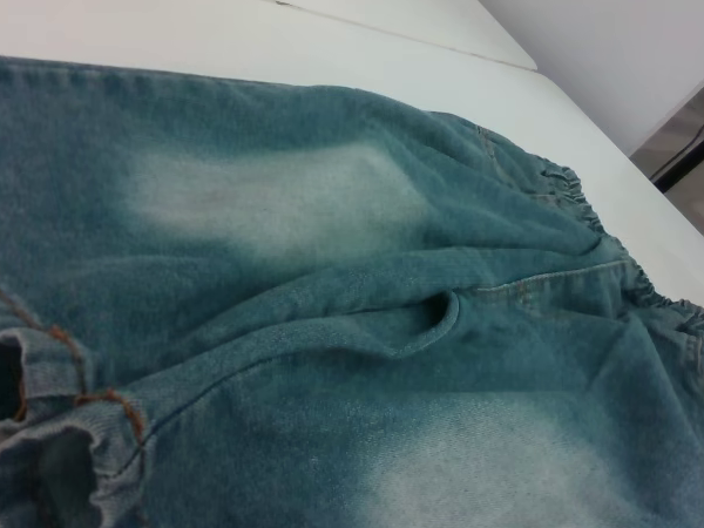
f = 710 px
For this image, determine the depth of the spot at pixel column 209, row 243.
287 mm
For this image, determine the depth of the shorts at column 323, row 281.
300 mm
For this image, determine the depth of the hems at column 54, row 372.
193 mm
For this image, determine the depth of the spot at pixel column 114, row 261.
252 mm
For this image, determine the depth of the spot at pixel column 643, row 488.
359 mm
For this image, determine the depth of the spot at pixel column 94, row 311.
222 mm
